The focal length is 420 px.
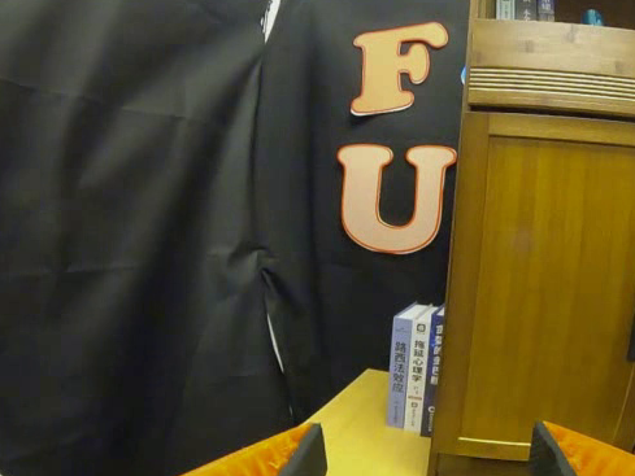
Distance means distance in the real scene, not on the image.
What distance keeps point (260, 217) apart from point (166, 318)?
43.7 centimetres

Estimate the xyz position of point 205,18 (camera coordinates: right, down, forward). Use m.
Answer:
(-0.360, -0.678, 0.998)

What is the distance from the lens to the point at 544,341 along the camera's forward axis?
1.421 ft

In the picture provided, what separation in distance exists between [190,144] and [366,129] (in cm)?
48.3

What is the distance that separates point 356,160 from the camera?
1.119 m

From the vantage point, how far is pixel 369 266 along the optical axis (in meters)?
1.142

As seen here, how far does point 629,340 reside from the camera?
38.2 centimetres

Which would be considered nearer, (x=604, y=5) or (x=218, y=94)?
(x=604, y=5)

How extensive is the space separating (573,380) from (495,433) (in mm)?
137

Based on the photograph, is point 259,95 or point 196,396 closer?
point 196,396

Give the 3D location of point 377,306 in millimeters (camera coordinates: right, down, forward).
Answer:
(163, 220, 1144)

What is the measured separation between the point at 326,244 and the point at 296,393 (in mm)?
547

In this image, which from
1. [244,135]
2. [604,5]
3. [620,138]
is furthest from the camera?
[244,135]

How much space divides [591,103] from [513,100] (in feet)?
0.328

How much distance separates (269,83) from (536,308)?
1.114 m

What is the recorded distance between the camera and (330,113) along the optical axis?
1166 mm

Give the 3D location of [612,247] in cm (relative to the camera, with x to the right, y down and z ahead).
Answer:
(33.8, 1.4, 39.4)

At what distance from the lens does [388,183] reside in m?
1.075

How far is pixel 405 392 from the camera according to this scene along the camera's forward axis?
70.6 cm

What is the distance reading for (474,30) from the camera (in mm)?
470

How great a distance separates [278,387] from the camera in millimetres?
1196

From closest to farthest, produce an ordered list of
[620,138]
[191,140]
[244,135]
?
[620,138]
[191,140]
[244,135]
